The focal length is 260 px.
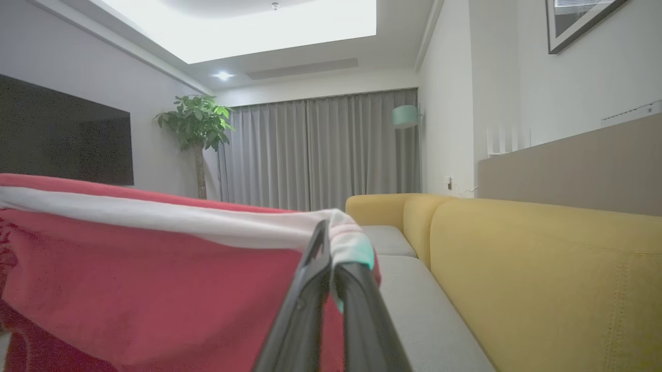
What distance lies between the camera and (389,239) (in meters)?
1.89

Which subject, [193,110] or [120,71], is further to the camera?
[193,110]

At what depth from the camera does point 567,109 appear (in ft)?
3.67

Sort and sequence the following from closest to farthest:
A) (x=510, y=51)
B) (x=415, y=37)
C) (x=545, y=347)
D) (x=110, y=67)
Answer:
(x=545, y=347) → (x=510, y=51) → (x=110, y=67) → (x=415, y=37)

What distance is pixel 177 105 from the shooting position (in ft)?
10.18

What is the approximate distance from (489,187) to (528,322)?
1.11m

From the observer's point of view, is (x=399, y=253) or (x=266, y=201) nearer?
(x=399, y=253)

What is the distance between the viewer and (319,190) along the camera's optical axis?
12.446 feet

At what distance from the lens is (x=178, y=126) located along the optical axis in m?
2.96

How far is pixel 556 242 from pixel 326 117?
3.57 metres

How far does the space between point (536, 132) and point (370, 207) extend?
5.246 ft

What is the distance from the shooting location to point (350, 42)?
2.88 meters

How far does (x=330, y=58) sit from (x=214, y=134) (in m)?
1.72

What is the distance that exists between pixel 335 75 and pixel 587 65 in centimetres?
308.3

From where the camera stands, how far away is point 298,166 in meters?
3.83

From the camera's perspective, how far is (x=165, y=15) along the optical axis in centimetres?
221.5

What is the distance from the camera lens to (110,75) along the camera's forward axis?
2.30 meters

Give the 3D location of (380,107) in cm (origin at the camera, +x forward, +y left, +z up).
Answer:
(359.0, -69.1, 141.2)

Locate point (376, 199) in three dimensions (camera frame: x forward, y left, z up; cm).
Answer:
(275.5, -48.4, 8.5)

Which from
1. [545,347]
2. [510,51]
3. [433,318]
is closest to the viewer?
[545,347]

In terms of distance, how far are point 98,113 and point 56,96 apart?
0.32 m

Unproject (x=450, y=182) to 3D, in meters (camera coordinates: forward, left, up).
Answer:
(2.073, -0.974, 0.203)

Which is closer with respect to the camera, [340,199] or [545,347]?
[545,347]
